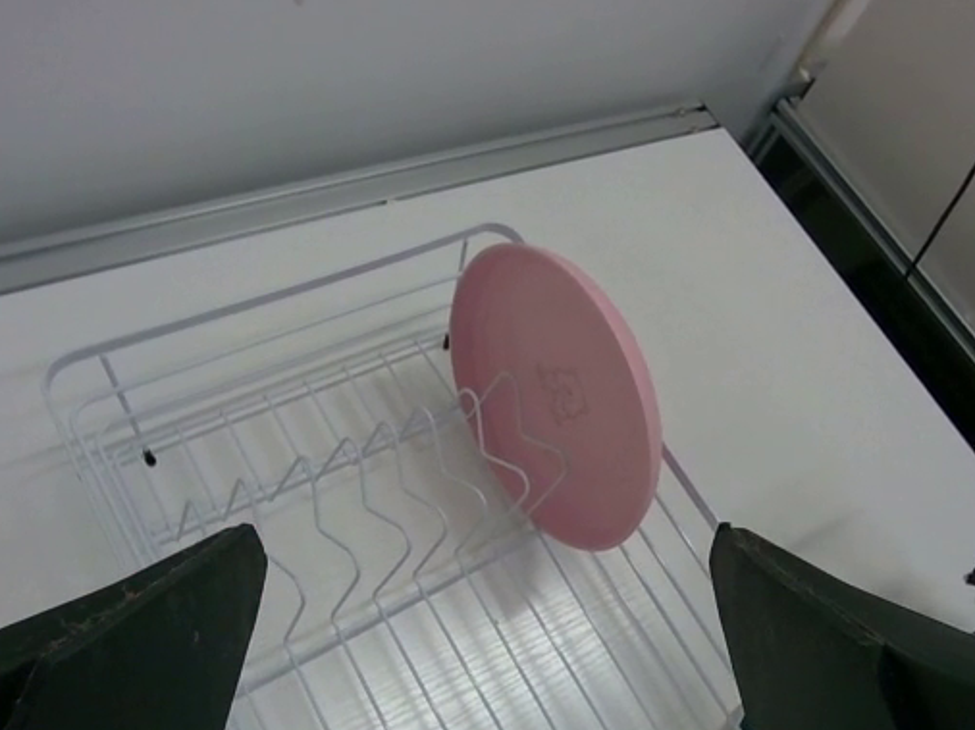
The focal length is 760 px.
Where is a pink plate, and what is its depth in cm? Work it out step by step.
Location: (546, 355)
Endpoints: (503, 244), (613, 546)
Span in pixels = √((613 − 503)² + (546 − 244)²) = 321 px
Physical span ≈ 18.9 cm
Distance = focal length × physical span ÷ span in pixels = 760 × 18.9 ÷ 321 = 44.7 cm
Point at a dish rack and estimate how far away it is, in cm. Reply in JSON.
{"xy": [482, 707], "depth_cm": 48.9}
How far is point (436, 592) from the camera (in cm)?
51.3
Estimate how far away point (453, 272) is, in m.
0.637
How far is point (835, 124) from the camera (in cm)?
93.9
